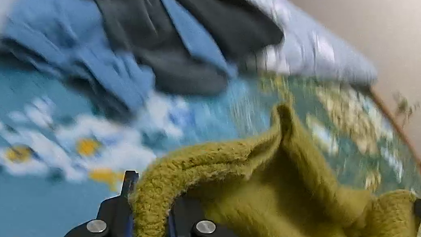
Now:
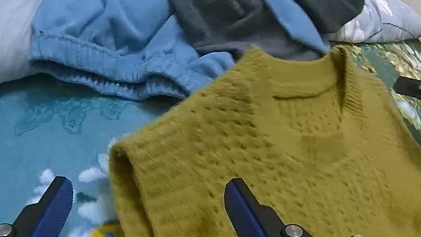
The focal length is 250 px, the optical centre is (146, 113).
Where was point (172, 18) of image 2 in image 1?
[102, 28]
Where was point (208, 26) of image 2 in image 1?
[127, 38]
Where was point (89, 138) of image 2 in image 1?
[23, 95]
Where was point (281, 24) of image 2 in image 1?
[183, 42]
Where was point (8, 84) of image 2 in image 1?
out of view
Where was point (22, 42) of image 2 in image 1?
out of view
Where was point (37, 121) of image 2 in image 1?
out of view
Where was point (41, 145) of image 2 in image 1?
out of view
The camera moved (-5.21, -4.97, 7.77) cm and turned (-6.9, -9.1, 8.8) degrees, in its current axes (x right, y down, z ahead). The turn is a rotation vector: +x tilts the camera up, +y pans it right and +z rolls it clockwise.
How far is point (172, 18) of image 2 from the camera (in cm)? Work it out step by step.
Match in image 1: (102, 28)
Lens distortion: too large to triangulate
Depth ≈ 22.1 cm
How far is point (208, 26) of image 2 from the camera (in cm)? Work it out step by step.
Match in image 1: (127, 38)
Lens distortion: too large to triangulate
Depth ≈ 22.4 cm
